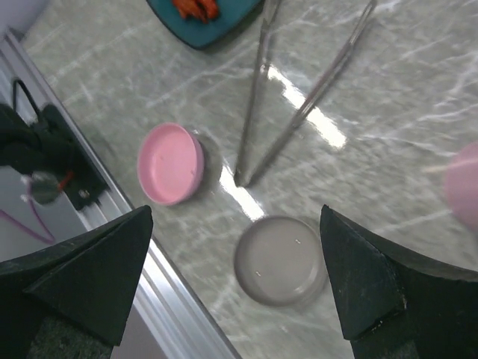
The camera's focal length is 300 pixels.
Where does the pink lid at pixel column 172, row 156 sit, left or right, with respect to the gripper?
The pink lid at pixel column 172, row 156? left.
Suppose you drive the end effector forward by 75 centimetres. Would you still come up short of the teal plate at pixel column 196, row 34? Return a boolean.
false
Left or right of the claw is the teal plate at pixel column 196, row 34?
The teal plate at pixel column 196, row 34? left.
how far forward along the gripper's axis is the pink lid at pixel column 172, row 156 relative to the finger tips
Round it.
Approximately 22 centimetres.
